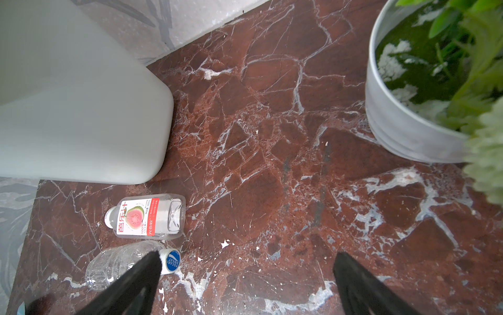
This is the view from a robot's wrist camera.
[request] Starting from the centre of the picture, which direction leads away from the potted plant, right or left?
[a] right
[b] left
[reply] b
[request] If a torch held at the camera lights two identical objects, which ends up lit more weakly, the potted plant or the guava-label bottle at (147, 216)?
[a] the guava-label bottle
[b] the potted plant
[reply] a
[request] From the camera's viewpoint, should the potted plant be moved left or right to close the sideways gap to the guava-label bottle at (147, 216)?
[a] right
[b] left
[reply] b
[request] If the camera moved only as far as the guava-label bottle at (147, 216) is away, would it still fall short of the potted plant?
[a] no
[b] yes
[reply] a
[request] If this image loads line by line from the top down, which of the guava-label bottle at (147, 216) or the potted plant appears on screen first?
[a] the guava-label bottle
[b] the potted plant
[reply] b
